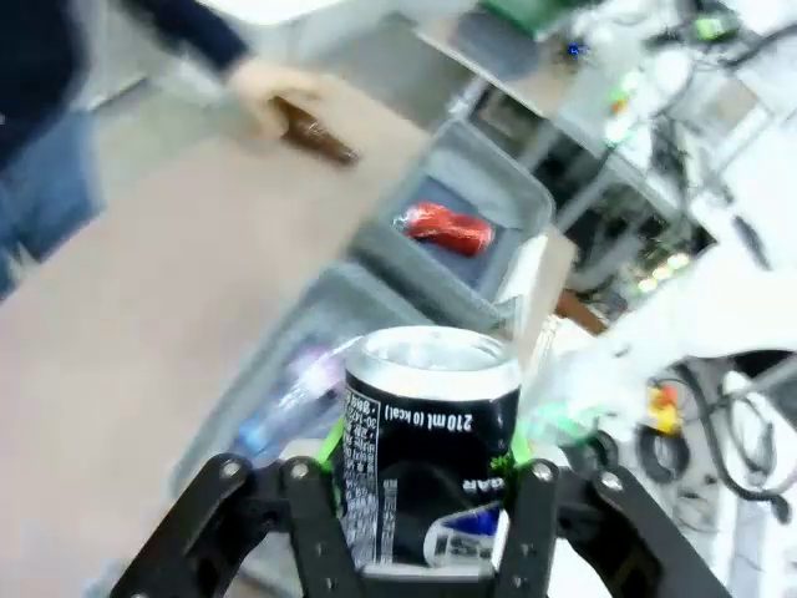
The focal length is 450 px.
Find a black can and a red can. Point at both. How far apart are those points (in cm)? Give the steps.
Black can: at (432, 391), depth ≈ 10.6 cm
Red can: at (463, 233), depth ≈ 63.5 cm
Offset across the image ≈ 15.0 cm
Depth offset = 63.5 − 10.6 = 52.9 cm
Straight-line distance = √(offset across the image² + depth offset²) = √(15.0² + 52.9²) = 55.0 cm
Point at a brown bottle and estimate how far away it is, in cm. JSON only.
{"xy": [308, 133], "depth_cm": 64.2}
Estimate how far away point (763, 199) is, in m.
1.226
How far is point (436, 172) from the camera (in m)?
0.719
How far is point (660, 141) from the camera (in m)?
1.718
